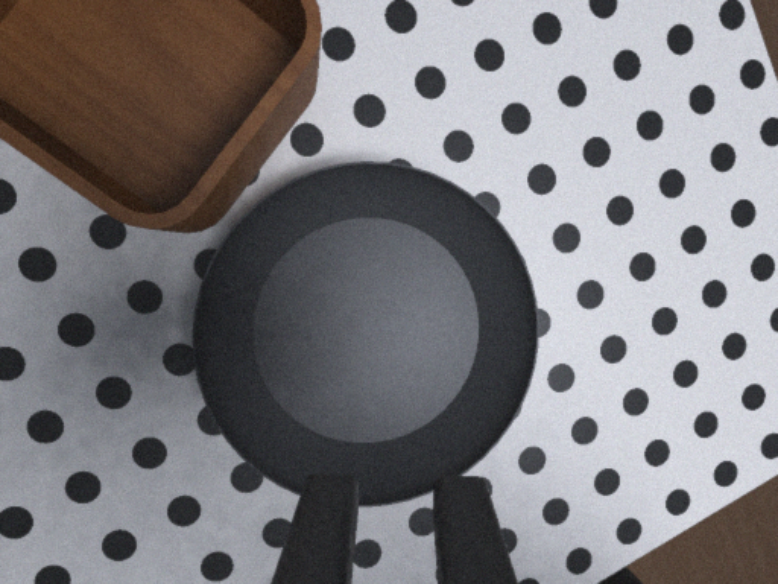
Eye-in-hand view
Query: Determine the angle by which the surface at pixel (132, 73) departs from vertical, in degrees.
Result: 90°
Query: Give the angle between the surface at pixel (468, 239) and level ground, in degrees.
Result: 34°
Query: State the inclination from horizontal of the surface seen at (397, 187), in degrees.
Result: 38°
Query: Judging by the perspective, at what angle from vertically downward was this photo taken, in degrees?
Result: 11°
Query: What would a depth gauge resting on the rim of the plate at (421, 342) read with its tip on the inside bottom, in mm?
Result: 20 mm
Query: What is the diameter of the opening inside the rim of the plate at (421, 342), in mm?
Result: 161 mm
